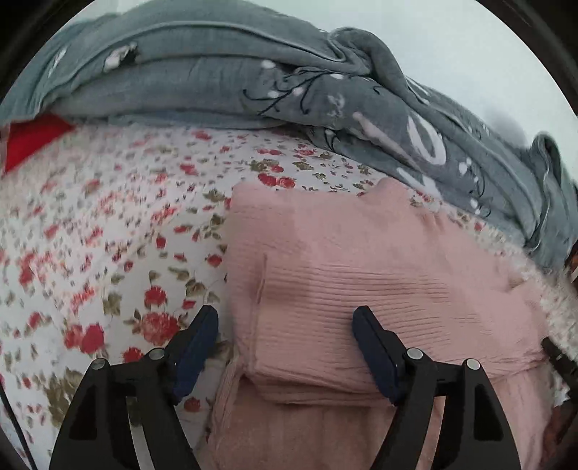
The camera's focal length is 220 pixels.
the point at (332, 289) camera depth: 11.1 cm
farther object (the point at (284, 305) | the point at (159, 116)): The point at (159, 116)
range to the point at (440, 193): 30.6 cm
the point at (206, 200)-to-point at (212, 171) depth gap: 3.9 cm
